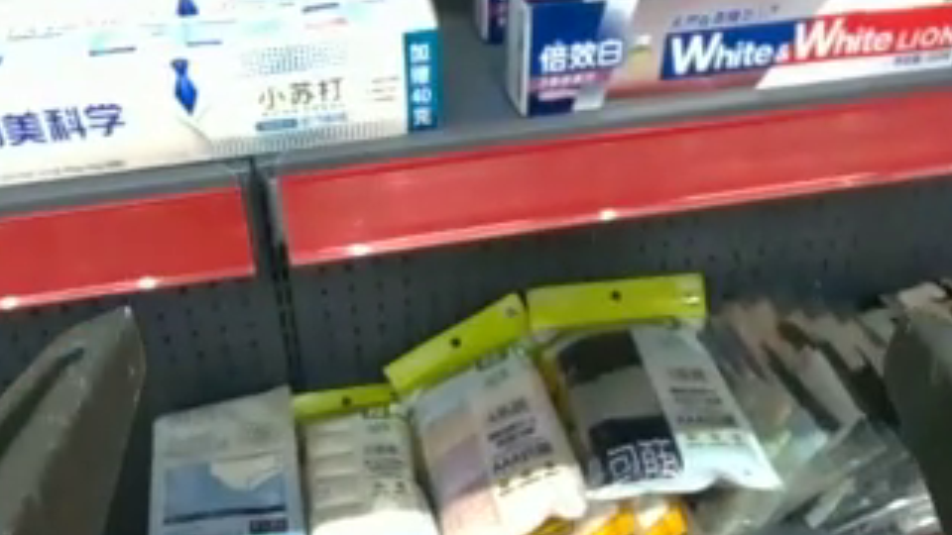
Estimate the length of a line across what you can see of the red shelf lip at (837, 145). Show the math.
True span ≈ 4.1 cm
Opposite edges: (832, 104), (843, 190)
Apparent span = √((843 - 832)² + (190 - 104)²) = 87 px
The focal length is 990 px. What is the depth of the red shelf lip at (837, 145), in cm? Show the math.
Distance from the camera = focal length × true span / apparent span = 990 × 4.1 / 87 = 46.7 cm
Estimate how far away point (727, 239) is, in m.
0.879
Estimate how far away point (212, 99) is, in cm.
41.6
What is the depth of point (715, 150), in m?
0.453
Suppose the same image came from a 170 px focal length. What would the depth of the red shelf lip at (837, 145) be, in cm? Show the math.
Distance from the camera = focal length × true span / apparent span = 170 × 4.1 / 87 = 8.0 cm
